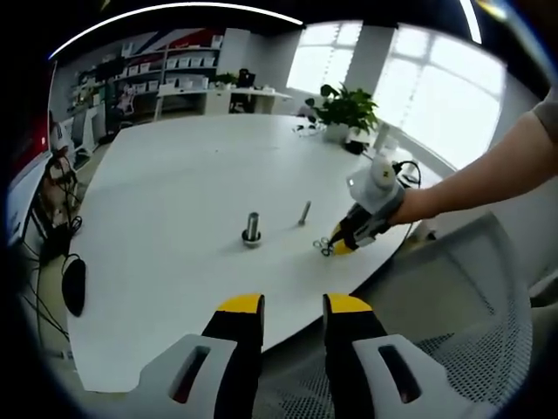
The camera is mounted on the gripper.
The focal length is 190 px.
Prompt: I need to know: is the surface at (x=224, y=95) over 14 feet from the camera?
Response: No.

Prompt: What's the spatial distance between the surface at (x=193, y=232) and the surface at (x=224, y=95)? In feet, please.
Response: 9.5 feet.

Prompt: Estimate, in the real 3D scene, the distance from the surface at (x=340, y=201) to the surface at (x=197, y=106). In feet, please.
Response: 14.4 feet.

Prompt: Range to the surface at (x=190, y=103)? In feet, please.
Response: 11.6 feet.

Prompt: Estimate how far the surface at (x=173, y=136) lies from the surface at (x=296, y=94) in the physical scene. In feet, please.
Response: 12.1 feet.

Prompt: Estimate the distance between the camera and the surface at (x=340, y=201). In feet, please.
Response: 1.7 feet.

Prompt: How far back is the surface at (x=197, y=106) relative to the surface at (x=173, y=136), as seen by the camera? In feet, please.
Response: 8.9 feet.

